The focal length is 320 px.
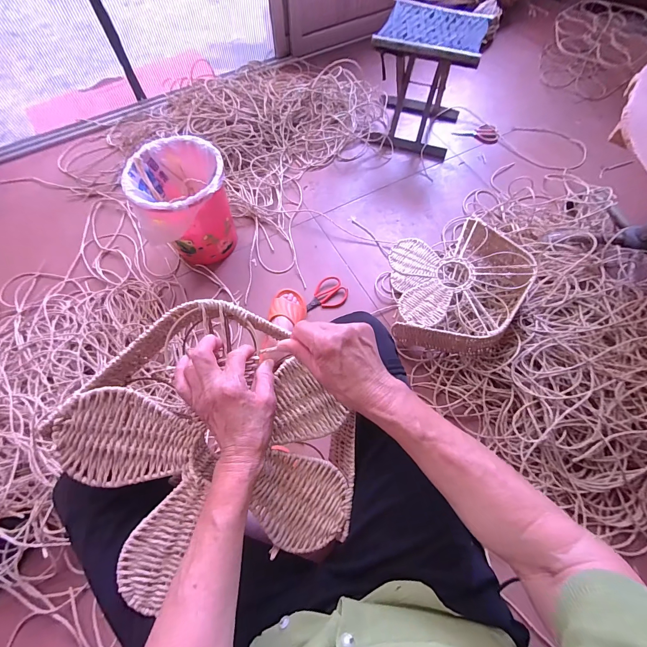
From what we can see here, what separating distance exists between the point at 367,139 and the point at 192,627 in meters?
1.292

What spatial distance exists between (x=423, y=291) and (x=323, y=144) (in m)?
0.708

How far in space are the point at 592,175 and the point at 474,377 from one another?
0.901 meters

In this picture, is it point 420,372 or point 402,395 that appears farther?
point 420,372

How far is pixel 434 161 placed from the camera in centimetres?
114.9

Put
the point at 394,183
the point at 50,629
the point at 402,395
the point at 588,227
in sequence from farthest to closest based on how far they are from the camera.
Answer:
the point at 394,183
the point at 588,227
the point at 50,629
the point at 402,395

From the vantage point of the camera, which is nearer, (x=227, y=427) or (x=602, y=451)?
(x=227, y=427)

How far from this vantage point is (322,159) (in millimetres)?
1160

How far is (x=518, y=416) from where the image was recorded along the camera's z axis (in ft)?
2.508

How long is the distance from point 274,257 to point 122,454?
2.433ft

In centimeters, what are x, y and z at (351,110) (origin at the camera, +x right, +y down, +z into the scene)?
(9.9, -74.8, 116.5)

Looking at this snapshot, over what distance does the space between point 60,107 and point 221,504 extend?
5.776 ft

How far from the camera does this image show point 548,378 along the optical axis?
0.745 meters

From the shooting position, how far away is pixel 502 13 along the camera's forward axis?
1.323 m

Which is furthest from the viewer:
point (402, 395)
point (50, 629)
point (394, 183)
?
point (394, 183)

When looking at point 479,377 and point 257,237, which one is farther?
point 257,237

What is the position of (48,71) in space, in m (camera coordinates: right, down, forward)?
(-1.346, -1.228, 1.604)

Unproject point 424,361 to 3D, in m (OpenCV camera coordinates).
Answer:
(0.266, 0.102, 0.851)

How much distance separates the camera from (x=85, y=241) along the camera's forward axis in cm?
102.2

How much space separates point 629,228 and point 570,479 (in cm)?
66.8

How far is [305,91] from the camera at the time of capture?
3.776 ft

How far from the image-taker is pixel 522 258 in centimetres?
80.2

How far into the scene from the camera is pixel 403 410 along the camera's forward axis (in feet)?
1.056
